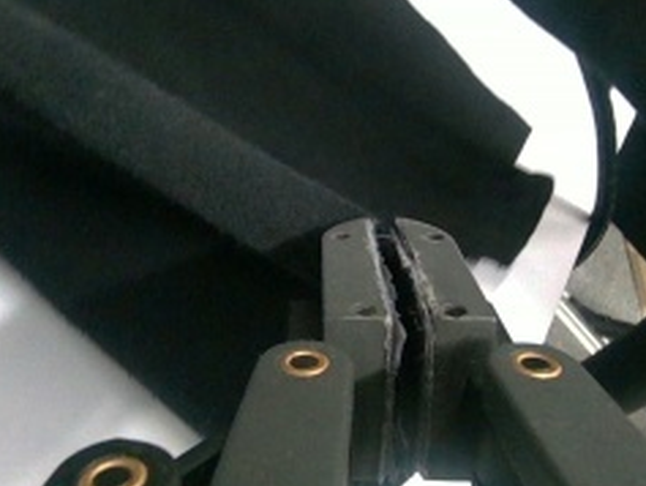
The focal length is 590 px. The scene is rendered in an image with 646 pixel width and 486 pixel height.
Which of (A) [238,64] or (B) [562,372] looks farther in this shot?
(A) [238,64]

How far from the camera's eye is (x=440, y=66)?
11.90 inches

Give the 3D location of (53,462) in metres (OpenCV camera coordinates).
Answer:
(-0.067, 0.054, 0.148)

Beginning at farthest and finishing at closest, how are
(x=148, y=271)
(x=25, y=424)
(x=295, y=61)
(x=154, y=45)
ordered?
(x=295, y=61)
(x=154, y=45)
(x=148, y=271)
(x=25, y=424)

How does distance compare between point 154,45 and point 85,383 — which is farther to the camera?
point 154,45

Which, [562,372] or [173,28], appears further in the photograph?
[173,28]

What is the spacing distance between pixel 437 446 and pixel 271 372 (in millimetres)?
28

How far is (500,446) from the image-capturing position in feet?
0.229

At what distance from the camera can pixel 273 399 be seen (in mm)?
66

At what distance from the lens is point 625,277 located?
1.679m

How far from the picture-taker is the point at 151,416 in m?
0.165

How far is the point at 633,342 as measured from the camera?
50.5cm

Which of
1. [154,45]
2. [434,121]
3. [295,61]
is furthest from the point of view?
[434,121]

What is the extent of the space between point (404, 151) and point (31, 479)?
0.632 feet

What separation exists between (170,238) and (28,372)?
51 millimetres

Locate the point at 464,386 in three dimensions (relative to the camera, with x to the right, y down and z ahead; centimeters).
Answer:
(1.9, 1.9, 8.0)

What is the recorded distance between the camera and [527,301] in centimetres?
28.5

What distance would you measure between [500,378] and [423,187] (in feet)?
0.669

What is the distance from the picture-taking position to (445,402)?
81 mm

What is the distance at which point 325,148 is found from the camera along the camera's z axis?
0.244 m

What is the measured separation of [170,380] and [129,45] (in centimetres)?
12.1

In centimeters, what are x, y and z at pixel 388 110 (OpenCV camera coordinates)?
(3.0, -6.1, 27.3)

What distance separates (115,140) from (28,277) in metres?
0.047
